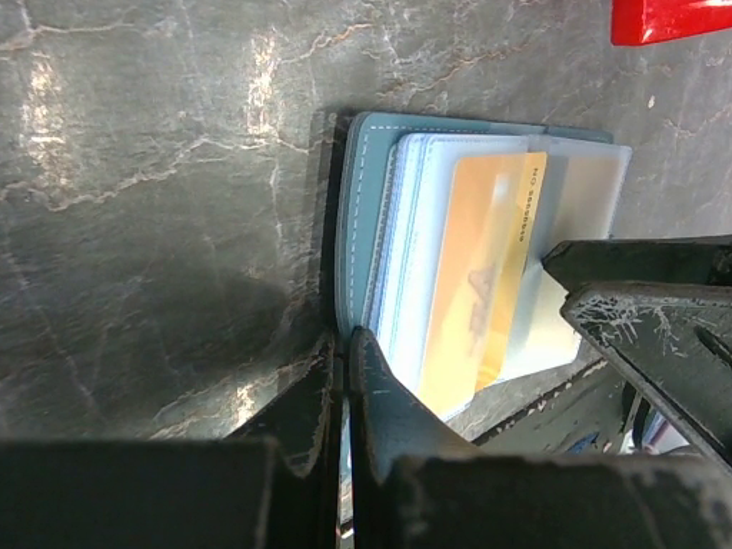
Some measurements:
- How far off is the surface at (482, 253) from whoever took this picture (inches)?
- Approximately 6.9 in
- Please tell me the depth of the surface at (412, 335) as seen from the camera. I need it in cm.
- Approximately 16.2 cm
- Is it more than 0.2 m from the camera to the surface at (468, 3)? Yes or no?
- No
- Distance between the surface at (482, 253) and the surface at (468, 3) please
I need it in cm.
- Approximately 7.1 cm
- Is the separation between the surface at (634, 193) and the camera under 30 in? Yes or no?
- Yes
